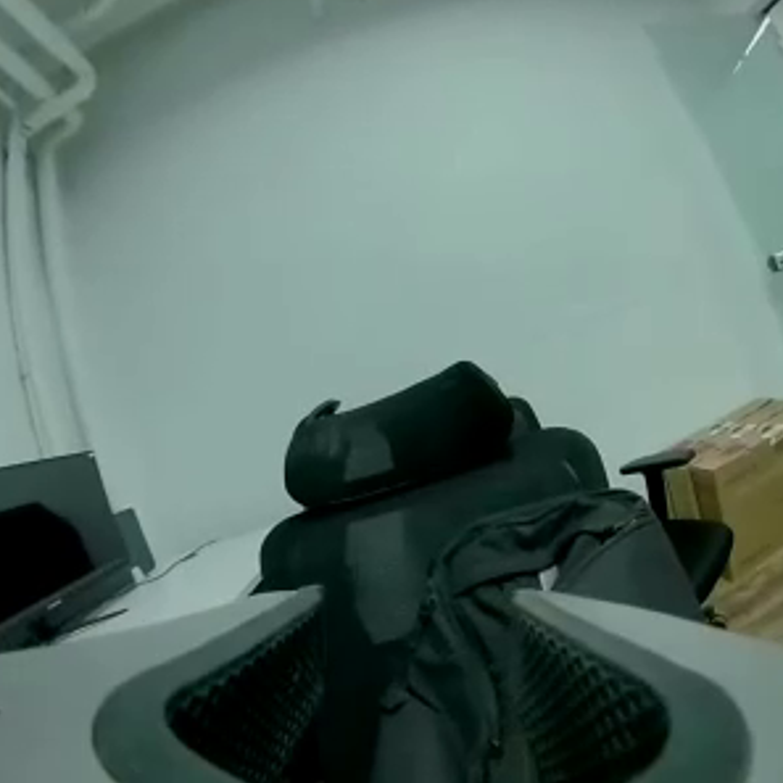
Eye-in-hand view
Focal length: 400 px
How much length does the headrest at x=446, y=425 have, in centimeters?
36.9
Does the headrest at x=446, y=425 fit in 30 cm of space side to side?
Yes.
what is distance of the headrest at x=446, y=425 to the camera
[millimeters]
613
